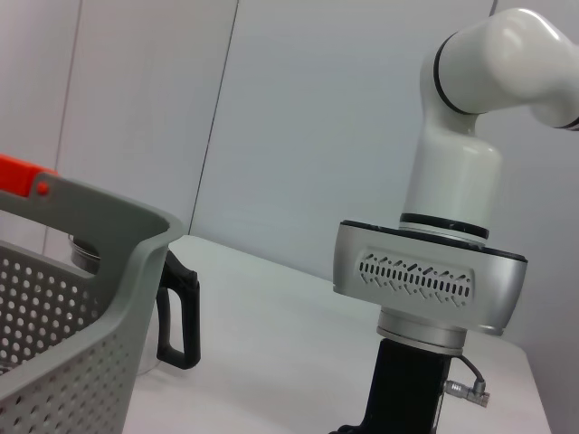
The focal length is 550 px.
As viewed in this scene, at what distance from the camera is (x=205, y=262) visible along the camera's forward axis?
847mm

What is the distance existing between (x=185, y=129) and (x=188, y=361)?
1.450 feet

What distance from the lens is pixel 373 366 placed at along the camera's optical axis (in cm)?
65.3

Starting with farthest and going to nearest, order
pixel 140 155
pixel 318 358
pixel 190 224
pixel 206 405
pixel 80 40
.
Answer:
pixel 190 224 → pixel 140 155 → pixel 318 358 → pixel 80 40 → pixel 206 405

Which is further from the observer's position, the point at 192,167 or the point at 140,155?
the point at 192,167

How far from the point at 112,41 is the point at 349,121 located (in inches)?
15.26

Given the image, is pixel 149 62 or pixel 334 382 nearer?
pixel 334 382

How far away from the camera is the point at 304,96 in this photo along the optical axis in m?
0.880

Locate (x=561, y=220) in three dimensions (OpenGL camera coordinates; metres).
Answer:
(0.402, 0.001, -0.806)

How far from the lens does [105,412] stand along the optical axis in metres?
0.314

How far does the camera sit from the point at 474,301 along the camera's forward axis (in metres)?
0.346

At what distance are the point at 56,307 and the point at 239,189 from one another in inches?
22.22

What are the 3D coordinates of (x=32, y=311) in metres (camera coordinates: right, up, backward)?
(-0.181, -0.065, -0.401)

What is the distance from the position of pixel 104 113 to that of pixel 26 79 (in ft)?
0.421

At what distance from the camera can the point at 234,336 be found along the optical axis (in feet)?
2.089

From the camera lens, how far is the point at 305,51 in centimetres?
86.8

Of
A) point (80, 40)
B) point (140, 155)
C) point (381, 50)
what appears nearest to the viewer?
point (80, 40)

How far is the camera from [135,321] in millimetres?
313

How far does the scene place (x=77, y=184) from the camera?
1.233 ft

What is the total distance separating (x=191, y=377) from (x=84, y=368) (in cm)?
27.5

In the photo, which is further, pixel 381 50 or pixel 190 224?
pixel 190 224

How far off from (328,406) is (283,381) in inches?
2.11

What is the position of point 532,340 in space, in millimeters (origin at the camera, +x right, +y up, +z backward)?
(377, -182, -845)
